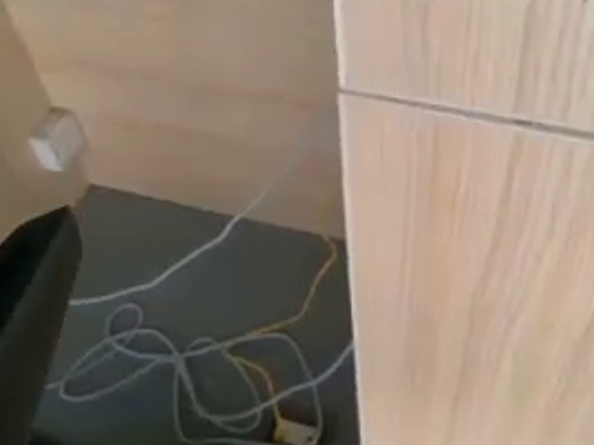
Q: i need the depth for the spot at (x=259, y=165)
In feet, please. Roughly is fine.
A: 4 ft.
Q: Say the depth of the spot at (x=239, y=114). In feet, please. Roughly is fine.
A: 4 ft or so.
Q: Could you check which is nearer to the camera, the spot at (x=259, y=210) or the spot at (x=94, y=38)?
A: The spot at (x=94, y=38).
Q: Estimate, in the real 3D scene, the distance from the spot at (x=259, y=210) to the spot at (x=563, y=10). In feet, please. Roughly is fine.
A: My estimate is 4 ft.
